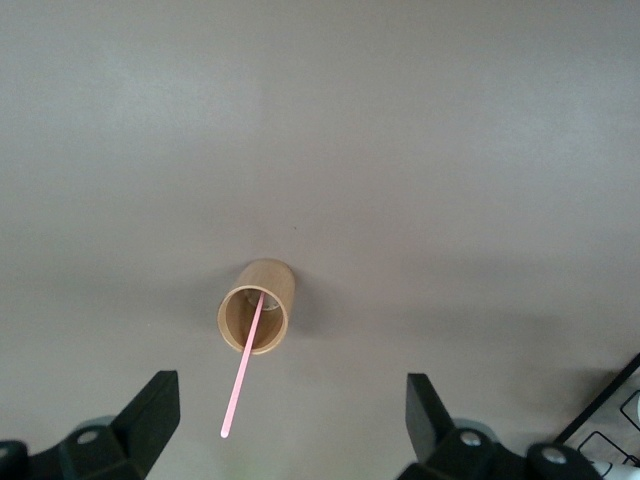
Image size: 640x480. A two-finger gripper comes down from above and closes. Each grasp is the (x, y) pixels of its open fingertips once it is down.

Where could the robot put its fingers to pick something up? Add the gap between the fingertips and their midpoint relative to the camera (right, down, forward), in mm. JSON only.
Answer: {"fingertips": [[210, 398], [258, 403]], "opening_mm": 48, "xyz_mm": [-89, 161, 390]}

